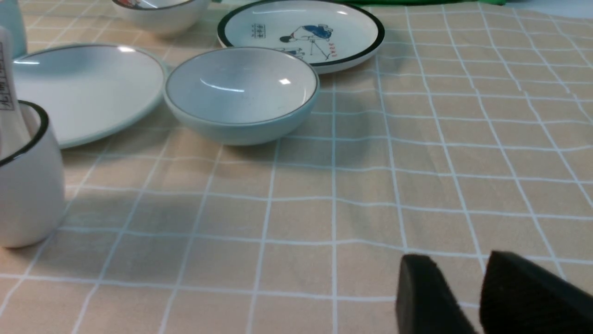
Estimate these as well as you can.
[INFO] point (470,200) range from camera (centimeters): 31.4
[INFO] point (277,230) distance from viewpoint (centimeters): 29.1
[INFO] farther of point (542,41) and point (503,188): point (542,41)
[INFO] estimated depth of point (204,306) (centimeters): 24.7
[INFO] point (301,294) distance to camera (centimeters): 25.4
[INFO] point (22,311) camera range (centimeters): 24.3
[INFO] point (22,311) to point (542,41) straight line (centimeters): 58.0
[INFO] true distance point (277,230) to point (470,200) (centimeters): 14.6
